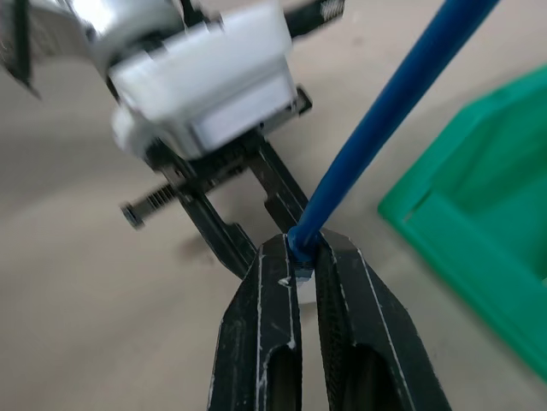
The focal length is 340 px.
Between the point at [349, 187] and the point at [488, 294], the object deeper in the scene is the point at [488, 294].
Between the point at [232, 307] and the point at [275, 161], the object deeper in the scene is the point at [275, 161].
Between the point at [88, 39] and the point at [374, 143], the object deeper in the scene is the point at [88, 39].
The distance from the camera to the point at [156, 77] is 0.093 m.
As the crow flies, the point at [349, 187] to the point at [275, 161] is 0.098 m.
